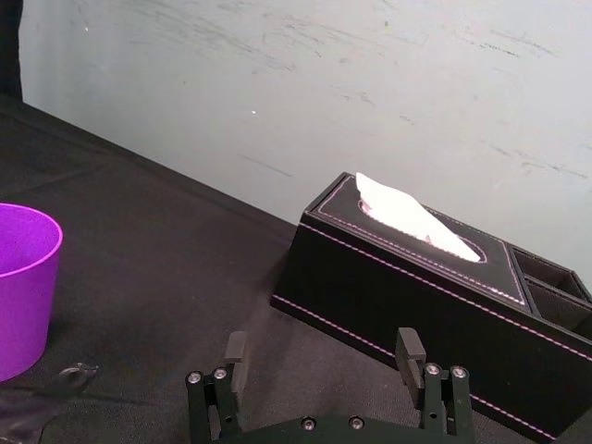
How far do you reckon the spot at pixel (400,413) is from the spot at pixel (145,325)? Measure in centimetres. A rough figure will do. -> Close to 19cm.
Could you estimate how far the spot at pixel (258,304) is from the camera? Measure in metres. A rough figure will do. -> Roughly 0.31m from the viewpoint.
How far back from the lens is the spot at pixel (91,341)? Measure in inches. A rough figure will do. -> About 9in from the camera.
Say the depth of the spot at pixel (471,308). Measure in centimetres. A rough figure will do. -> About 25cm.
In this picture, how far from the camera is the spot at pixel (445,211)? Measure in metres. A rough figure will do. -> The spot at pixel (445,211) sits about 0.63m away.
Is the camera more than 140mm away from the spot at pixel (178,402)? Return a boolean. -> true
